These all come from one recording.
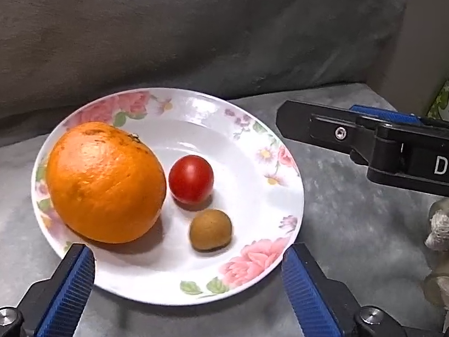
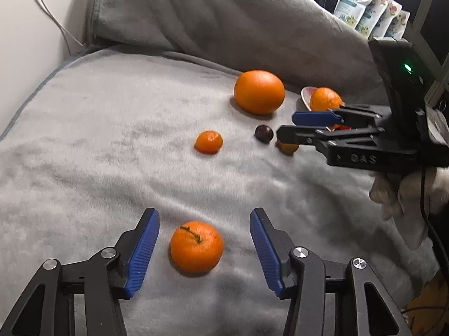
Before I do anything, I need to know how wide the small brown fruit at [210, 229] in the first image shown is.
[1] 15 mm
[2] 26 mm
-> 2
